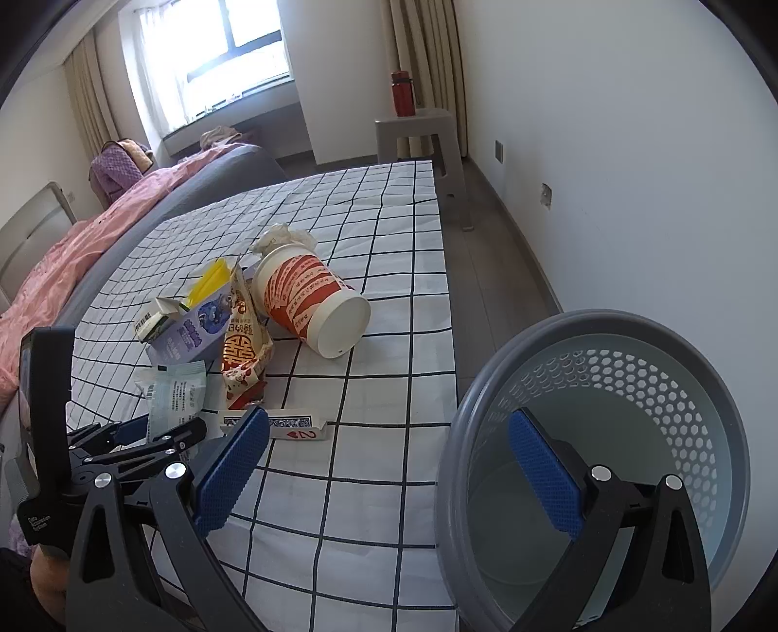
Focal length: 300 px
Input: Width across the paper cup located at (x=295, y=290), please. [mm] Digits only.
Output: 53
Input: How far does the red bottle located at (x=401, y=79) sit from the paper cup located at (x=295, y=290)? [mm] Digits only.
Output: 1041
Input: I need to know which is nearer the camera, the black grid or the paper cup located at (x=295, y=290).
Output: black grid
